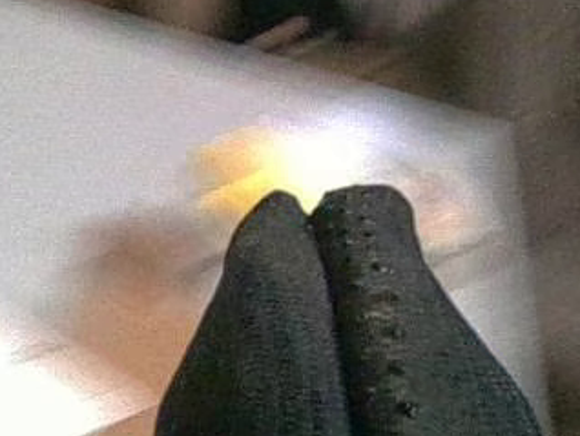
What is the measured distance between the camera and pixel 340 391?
0.065 meters

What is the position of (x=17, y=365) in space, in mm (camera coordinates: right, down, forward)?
(-89, 48, 243)

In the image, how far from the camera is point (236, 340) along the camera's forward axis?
0.067 m

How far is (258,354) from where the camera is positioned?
0.213 feet

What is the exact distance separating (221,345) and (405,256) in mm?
22

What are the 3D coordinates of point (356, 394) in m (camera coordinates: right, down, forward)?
(0.006, 0.015, 0.064)

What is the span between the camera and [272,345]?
6.6cm

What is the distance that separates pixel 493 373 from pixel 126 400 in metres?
0.240

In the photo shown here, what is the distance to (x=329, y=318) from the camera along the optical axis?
7.2 cm

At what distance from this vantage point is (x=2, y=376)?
0.235 metres

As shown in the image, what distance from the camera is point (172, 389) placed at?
7.0 cm

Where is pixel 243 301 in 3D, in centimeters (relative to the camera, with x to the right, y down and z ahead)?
(-0.4, 0.8, 7.1)

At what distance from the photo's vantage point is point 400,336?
0.067 metres

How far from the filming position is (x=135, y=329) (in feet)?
1.016
